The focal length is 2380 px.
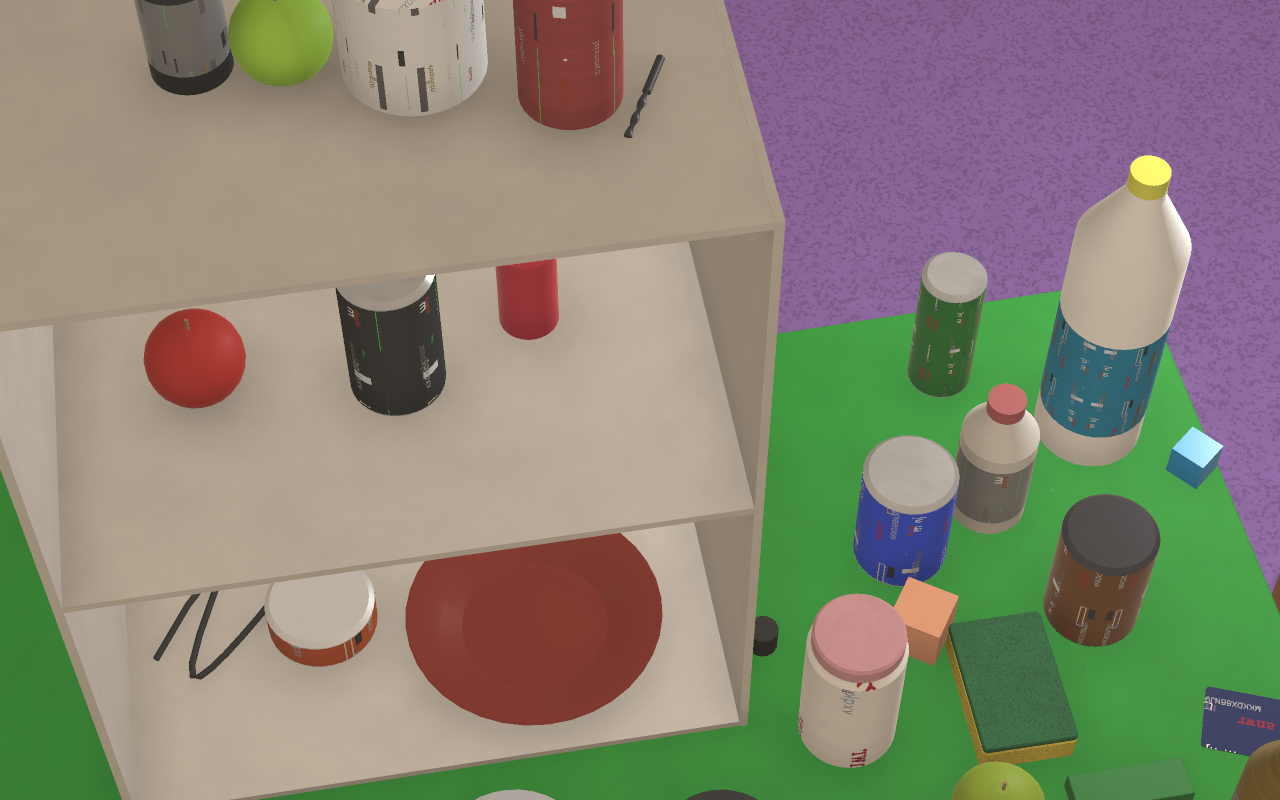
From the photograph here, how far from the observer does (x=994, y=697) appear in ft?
5.888

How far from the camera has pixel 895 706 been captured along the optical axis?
1745 millimetres

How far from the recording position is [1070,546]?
178.4 cm

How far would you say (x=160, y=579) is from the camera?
5.074 ft

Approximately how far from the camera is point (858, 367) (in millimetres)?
2023

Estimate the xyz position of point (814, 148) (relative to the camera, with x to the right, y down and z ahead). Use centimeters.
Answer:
(23.6, -34.1, 322.2)

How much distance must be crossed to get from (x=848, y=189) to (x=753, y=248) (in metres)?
1.762

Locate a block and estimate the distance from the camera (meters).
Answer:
(1194, 457), 1.930 meters

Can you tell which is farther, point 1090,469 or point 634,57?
point 1090,469

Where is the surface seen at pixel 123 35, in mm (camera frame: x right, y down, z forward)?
(-313, -221, 1442)

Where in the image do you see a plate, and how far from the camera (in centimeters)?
(535,627), 185.5 centimeters

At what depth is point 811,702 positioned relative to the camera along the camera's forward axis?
174.4cm

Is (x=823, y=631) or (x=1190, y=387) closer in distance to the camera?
(x=823, y=631)

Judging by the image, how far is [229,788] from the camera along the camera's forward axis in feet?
5.824

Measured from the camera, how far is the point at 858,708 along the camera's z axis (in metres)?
1.715

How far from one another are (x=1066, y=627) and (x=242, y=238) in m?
0.795

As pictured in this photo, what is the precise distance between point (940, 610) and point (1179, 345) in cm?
129.4

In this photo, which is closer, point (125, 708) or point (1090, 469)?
point (125, 708)

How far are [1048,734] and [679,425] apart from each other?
1.291 feet
